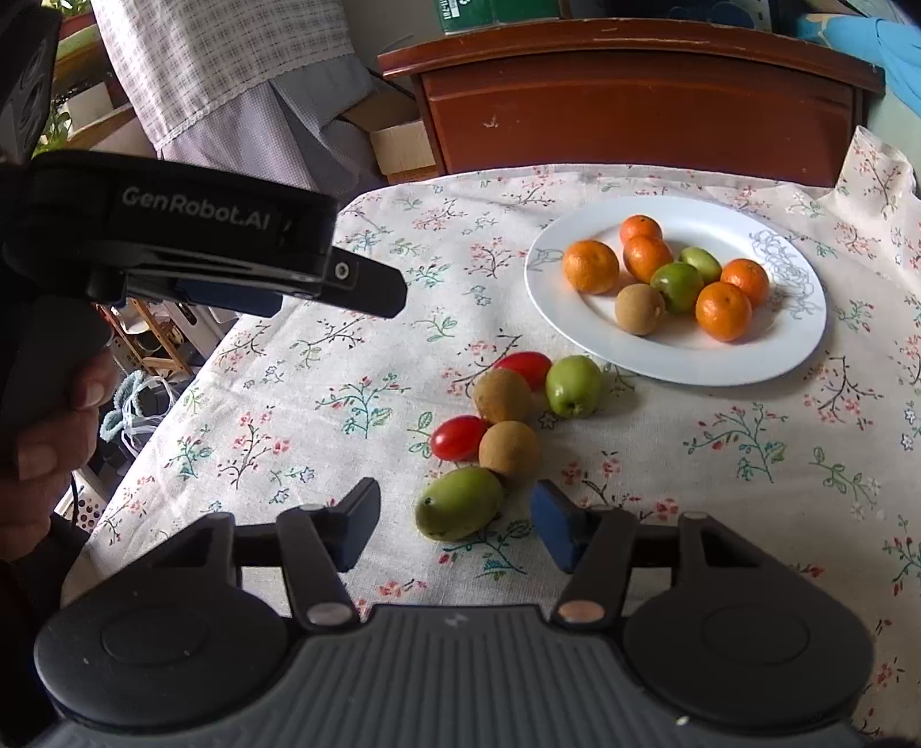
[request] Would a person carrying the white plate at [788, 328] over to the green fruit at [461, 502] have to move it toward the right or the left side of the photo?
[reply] left
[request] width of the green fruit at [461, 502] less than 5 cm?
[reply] yes
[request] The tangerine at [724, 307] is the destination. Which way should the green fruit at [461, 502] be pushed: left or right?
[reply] right
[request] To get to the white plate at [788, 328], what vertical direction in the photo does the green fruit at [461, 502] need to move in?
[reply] up
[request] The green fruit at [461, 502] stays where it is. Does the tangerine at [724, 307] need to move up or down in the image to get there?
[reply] down
